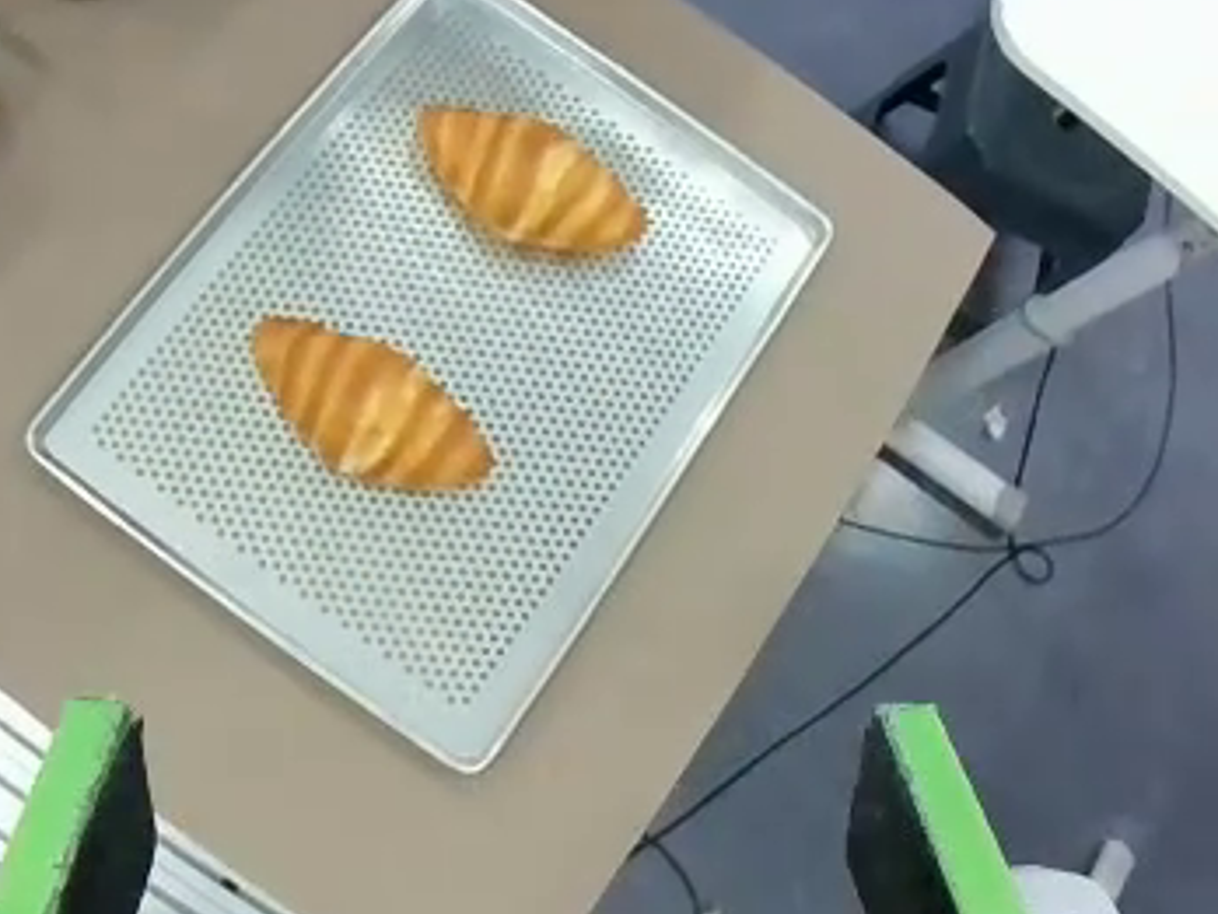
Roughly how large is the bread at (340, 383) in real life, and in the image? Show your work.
Real size ~ 13.1 cm
Edges: (276, 319), (447, 489)
Apparent size = sqrt((447 - 276)**2 + (489 - 319)**2) = 241 px
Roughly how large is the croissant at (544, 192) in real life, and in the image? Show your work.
Real size ~ 14.1 cm
Edges: (422, 119), (629, 243)
Apparent size = sqrt((629 - 422)**2 + (243 - 119)**2) = 241 px
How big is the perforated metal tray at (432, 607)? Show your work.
Real size ~ 31.0 cm
Edges: (223, 196), (660, 507)
Apparent size = sqrt((660 - 223)**2 + (507 - 196)**2) = 536 px
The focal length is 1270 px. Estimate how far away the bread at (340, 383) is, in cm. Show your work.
Distance = focal length * real size / apparent size = 1270 * 13.1 / 241 = 69.0 cm
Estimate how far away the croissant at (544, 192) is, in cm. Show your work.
Distance = focal length * real size / apparent size = 1270 * 14.1 / 241 = 74.3 cm
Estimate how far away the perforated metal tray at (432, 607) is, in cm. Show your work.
Distance = focal length * real size / apparent size = 1270 * 31.0 / 536 = 73.5 cm
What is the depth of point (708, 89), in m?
0.806
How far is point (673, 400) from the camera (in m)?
0.739
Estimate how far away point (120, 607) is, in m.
0.654
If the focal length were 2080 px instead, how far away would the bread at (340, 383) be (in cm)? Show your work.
Distance = focal length * real size / apparent size = 2080 * 13.1 / 241 = 113.1 cm
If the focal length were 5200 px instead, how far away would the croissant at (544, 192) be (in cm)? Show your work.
Distance = focal length * real size / apparent size = 5200 * 14.1 / 241 = 304.2 cm
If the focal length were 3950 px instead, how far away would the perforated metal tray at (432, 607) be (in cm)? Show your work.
Distance = focal length * real size / apparent size = 3950 * 31.0 / 536 = 228.5 cm
